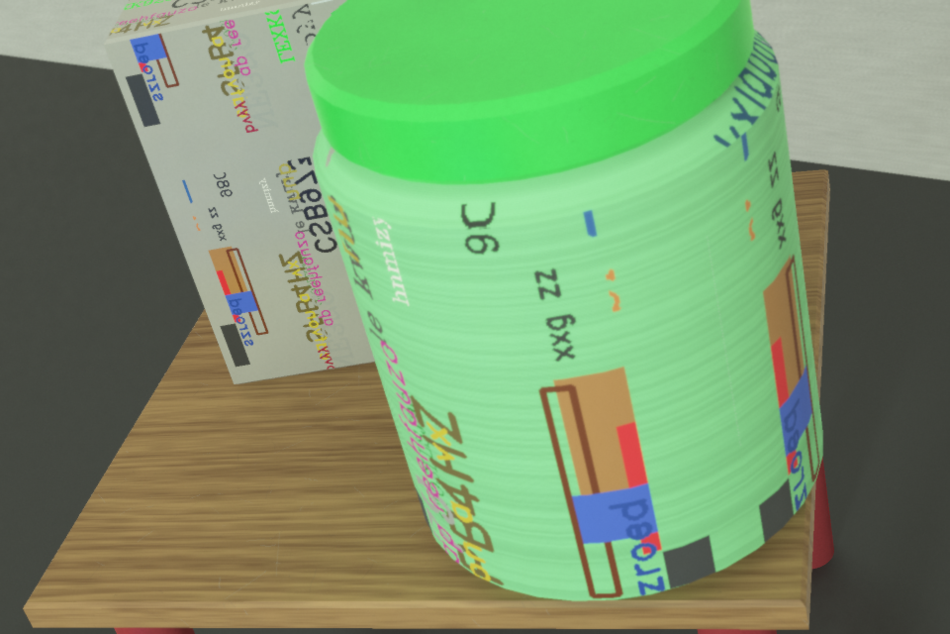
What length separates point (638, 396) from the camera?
267mm

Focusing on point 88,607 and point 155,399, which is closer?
point 88,607

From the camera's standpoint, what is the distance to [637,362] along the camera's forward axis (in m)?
0.263

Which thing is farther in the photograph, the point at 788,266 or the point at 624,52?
the point at 788,266

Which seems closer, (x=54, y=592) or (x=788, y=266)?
(x=788, y=266)

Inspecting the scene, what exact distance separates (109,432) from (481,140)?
418mm

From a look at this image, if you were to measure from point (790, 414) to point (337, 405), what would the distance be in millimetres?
128

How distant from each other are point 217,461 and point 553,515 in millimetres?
116

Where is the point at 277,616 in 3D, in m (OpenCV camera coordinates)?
(-0.042, 0.064, 0.324)

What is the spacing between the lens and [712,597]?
11.64 inches

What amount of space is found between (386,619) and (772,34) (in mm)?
2413

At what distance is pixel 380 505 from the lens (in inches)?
13.44

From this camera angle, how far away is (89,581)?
342 millimetres

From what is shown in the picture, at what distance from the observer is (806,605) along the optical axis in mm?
290

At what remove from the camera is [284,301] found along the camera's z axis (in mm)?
379

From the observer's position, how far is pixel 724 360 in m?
0.270

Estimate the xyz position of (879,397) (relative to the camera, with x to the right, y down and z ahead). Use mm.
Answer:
(143, 28, 535)
